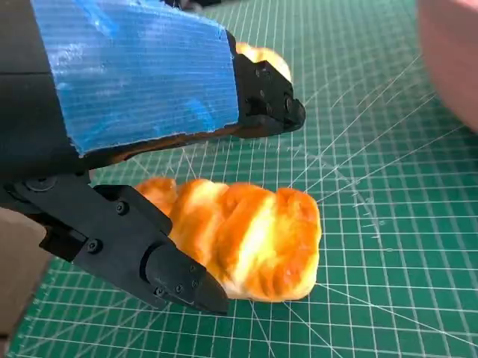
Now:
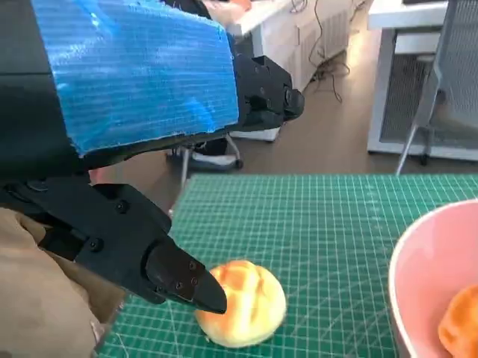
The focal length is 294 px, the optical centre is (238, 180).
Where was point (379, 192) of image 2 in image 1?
out of view
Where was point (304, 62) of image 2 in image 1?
out of view
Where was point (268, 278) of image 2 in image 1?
[268, 52]
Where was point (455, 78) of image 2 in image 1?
out of view
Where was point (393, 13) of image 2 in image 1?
out of view
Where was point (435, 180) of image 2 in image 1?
out of view
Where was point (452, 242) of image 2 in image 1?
out of view
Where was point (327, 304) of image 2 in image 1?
[336, 82]
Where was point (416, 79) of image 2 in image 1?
out of view
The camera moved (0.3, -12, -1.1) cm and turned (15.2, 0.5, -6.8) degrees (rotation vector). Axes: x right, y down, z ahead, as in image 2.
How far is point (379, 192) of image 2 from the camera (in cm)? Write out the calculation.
Match in image 1: out of view, so can't triangulate
Depth by eye ≈ 37.9 cm
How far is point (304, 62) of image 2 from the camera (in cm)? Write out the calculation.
Match in image 1: out of view, so can't triangulate
Depth by eye ≈ 174.9 cm
